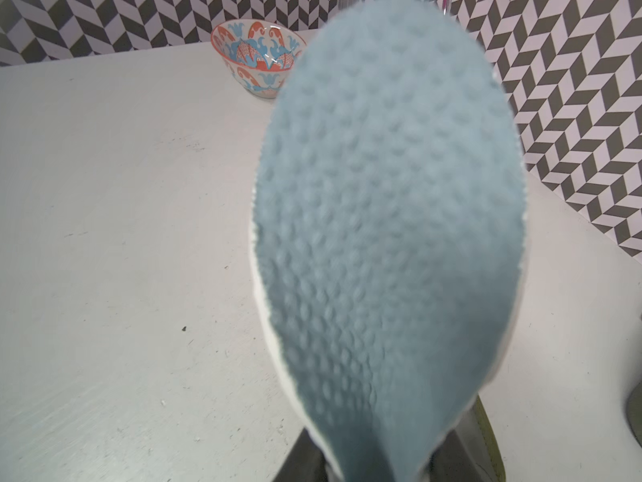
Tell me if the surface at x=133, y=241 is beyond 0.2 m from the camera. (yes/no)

Yes.

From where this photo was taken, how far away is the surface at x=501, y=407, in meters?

~0.235 m.

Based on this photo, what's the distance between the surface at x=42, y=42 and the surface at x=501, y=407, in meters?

~0.667 m.

